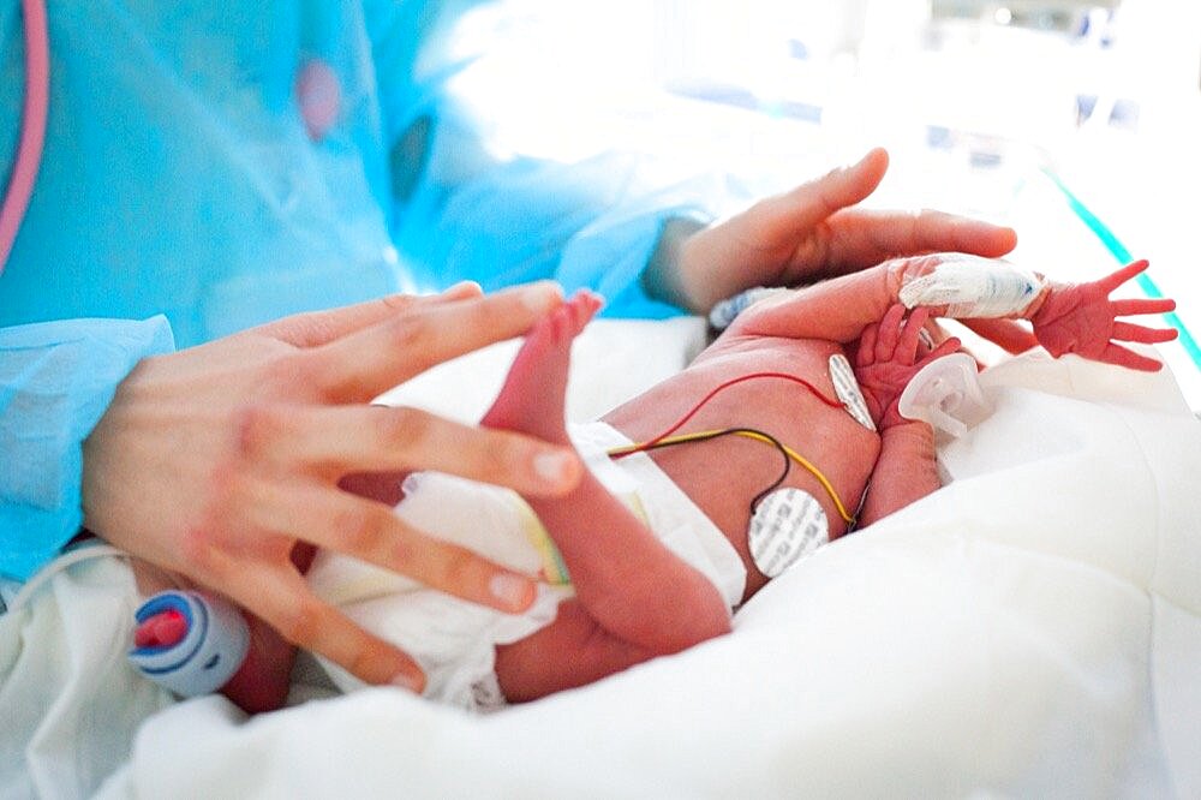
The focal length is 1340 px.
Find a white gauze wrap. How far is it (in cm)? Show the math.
Location: (974, 287)
Opposite edges: (901, 288), (1044, 285)
Size in the image = √((1044 - 901)² + (288 - 285)²) = 143 px
Real size ≈ 5.6 cm
Depth = focal length · real size / size in the image = 1340 · 5.6 / 143 = 52.5 cm
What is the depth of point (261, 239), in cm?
59.3
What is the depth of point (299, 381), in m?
0.38
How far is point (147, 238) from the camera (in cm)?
54.7
